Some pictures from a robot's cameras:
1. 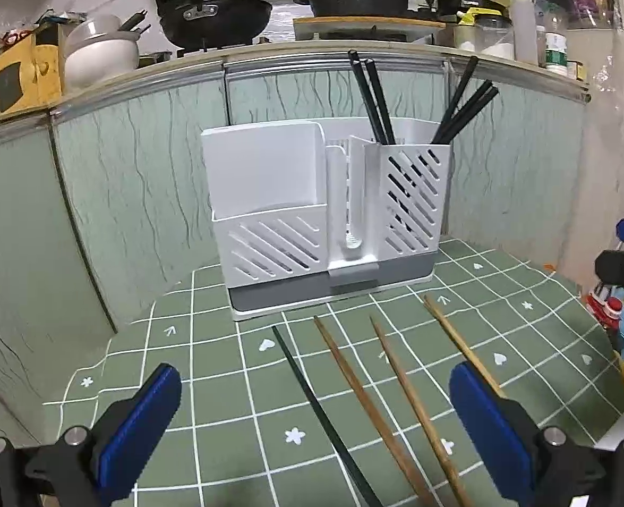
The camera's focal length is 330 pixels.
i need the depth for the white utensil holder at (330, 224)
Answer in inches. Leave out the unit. 12.4
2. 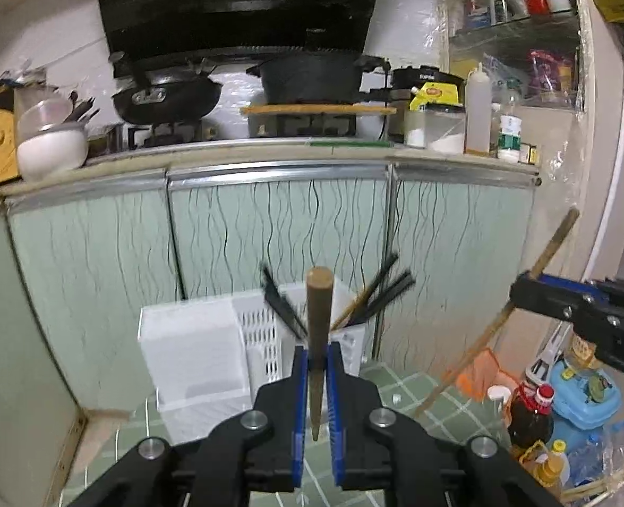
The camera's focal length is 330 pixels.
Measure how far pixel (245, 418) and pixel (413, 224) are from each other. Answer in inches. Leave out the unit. 26.1
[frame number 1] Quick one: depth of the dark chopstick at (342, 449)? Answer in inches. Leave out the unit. 7.6
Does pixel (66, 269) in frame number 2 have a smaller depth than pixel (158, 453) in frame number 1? no
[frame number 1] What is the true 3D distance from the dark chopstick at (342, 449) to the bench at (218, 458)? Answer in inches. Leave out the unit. 3.4
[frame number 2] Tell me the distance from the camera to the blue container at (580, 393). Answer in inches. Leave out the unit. 23.9
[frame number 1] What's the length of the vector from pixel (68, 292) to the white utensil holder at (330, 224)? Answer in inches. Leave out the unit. 28.1
